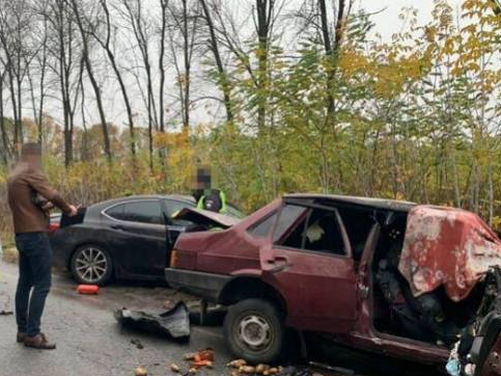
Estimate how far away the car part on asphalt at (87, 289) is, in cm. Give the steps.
Edge pixels: (76, 289), (99, 290)
Real size ≈ 33.0 cm
Size in pixels = √((99 - 76)² + (290 - 289)²) = 23 px
Focal length ≈ 590 px
Depth = focal length × real size / size in pixels = 590 × 33.0 / 23 = 846.5 cm
